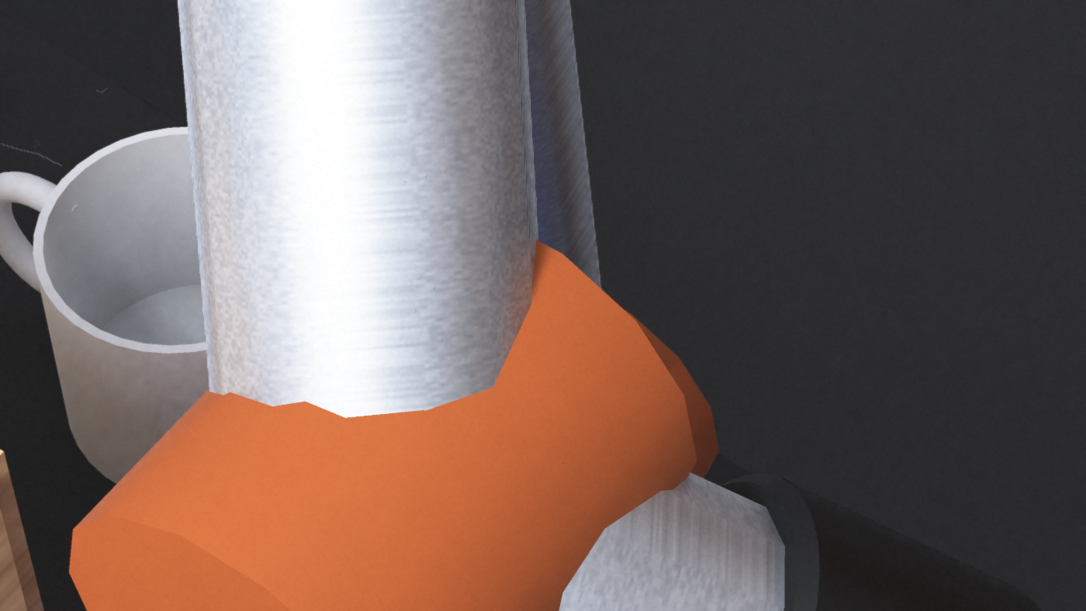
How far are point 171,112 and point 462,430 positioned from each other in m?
1.385

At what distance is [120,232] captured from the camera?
0.855m

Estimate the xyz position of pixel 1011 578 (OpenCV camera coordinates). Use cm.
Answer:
(28.4, 16.6, 159.0)

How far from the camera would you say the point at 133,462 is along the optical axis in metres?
0.828

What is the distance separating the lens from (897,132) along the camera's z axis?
181.3cm

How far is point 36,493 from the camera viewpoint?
842 mm

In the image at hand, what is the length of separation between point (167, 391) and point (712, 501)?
12.78 inches

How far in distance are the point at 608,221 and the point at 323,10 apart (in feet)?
4.321

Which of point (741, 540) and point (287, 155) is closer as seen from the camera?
point (287, 155)

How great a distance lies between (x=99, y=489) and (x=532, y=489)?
15.98 inches

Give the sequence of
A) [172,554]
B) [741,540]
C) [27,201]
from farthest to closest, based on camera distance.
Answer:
1. [27,201]
2. [741,540]
3. [172,554]

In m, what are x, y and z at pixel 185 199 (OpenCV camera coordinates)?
(-0.117, -0.035, 0.855)

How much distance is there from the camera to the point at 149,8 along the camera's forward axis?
6.151 feet

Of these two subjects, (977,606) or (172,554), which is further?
(977,606)

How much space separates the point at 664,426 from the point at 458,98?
2.99 inches

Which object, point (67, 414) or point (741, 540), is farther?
point (67, 414)

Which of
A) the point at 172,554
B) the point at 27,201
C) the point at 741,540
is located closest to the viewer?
the point at 172,554

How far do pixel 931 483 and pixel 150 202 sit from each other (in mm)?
875

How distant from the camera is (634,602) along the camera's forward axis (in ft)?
1.573

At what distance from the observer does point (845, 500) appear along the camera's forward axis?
162.3 centimetres

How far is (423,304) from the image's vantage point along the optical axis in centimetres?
45.5

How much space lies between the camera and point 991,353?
1.696m

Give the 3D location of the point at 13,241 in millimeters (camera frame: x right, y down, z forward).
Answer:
(-174, -21, 860)
